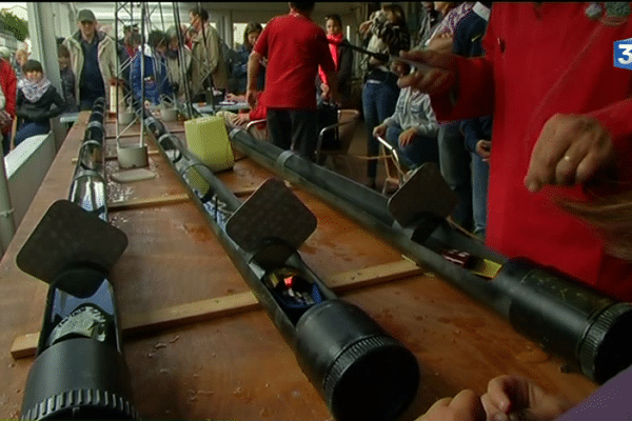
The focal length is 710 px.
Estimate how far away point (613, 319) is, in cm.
157.1
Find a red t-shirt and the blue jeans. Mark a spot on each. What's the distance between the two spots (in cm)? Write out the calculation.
Red t-shirt: at (293, 61), depth ≈ 459.4 cm
Blue jeans: at (456, 171), depth ≈ 442.5 cm
Gap across the image ≈ 124.7 cm
Depth gap = 459.4 - 442.5 = 16.9 cm
Straight-line distance = sqrt(gap across the image^2 + depth gap^2) = sqrt(124.7^2 + 16.9^2) = 125.8 cm
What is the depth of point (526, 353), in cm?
175.1
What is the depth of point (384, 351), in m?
1.507
